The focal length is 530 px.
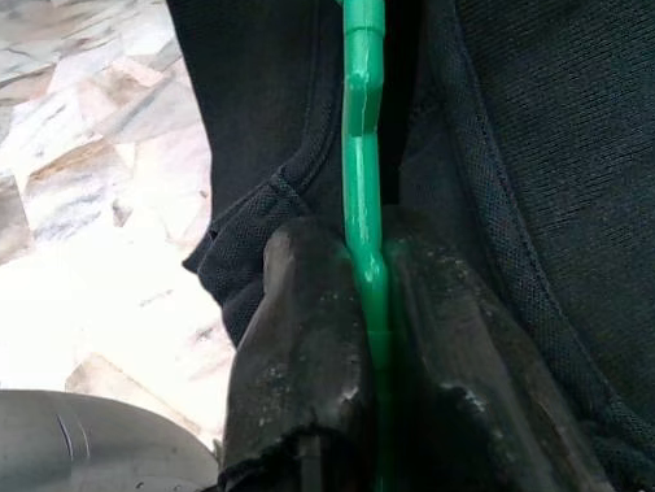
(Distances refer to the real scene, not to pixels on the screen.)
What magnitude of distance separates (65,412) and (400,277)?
323 mm

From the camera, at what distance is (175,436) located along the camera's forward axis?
1.300 feet

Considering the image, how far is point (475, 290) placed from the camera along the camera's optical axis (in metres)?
0.07

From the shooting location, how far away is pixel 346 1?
0.08 meters

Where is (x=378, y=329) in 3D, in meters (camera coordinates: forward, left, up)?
(0.071, -0.007, -0.011)

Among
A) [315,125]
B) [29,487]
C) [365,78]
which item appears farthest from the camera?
[29,487]

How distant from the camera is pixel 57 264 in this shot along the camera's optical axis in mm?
1040

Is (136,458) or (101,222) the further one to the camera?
(101,222)

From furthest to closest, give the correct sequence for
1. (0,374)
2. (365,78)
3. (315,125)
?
(0,374) → (315,125) → (365,78)

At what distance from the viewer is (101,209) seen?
1.11m

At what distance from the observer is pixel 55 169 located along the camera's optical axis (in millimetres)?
1258

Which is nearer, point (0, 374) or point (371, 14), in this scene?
point (371, 14)

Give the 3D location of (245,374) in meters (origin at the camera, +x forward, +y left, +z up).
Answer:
(0.061, 0.010, -0.015)

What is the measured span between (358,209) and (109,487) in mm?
331

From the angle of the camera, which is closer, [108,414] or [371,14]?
[371,14]

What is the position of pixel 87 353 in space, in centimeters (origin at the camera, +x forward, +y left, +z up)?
(91.0, 43.1, -19.4)

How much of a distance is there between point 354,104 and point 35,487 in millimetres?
301

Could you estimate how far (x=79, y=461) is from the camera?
0.30 metres

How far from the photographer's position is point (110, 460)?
1.078 feet

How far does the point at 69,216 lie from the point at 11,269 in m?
0.16

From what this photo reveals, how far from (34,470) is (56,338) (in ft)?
2.44

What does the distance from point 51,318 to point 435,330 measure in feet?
3.47

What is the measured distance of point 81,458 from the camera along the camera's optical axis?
307 millimetres
